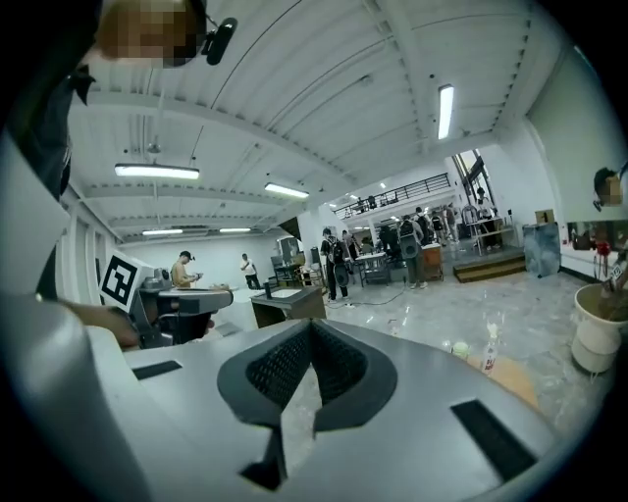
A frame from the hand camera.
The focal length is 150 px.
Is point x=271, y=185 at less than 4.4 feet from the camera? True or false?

false

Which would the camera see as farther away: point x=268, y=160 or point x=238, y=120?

Given point x=268, y=160 and point x=238, y=120, the farther one from the lens is point x=268, y=160.

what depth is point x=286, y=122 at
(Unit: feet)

From the viewpoint of this photo, point x=286, y=122 is 5.2 feet away.

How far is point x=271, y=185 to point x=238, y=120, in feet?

Taking depth into account, point x=271, y=185 and point x=238, y=120 are 4.5 feet apart.

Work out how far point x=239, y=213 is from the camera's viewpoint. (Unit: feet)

Point x=239, y=213 has a depth from the camera of 14.5 feet.

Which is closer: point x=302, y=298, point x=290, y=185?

Of point x=302, y=298 and point x=290, y=185, the lower depth value goes to point x=302, y=298.

